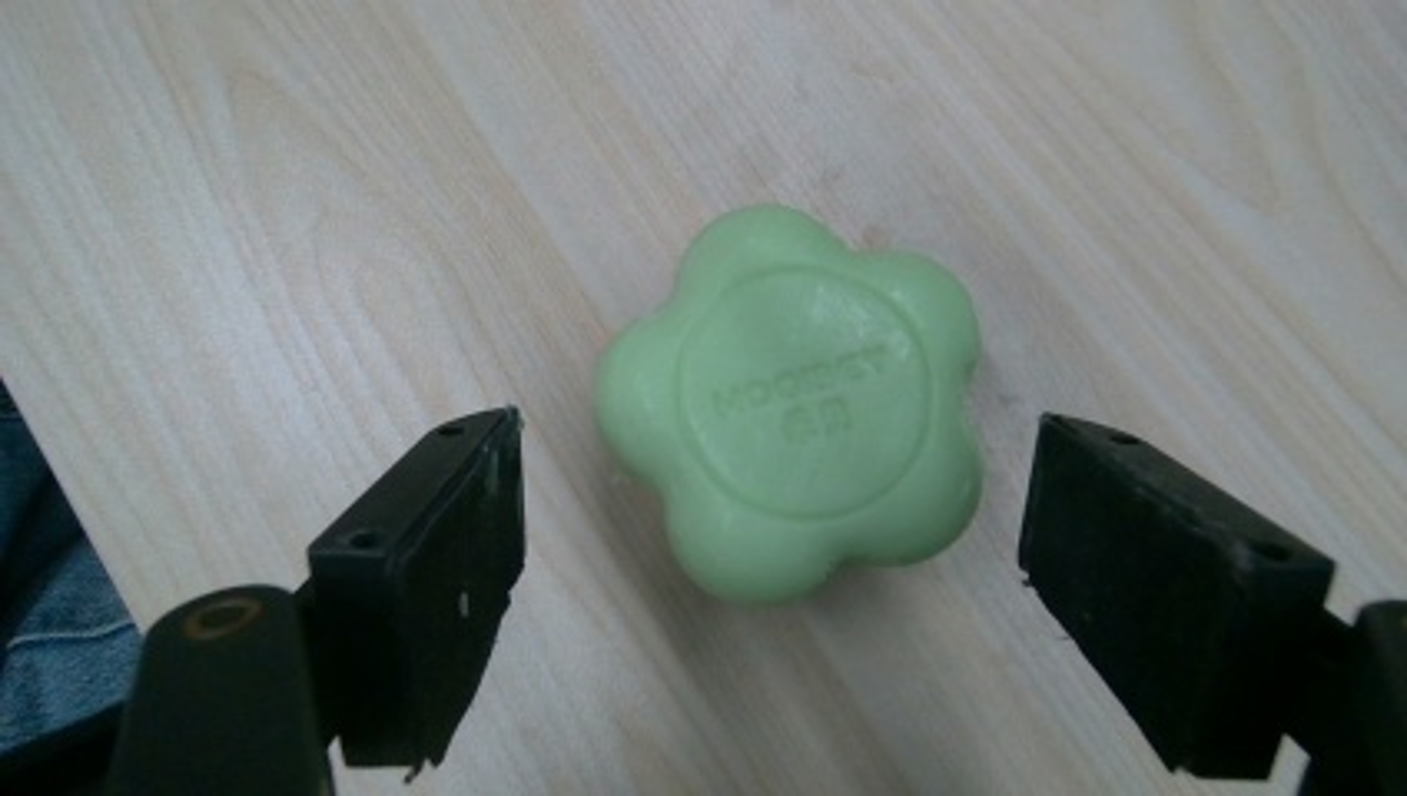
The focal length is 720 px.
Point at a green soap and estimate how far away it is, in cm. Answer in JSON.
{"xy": [784, 386], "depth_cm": 11.0}
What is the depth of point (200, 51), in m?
0.153
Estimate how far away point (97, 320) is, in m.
0.145
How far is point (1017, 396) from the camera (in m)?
0.147
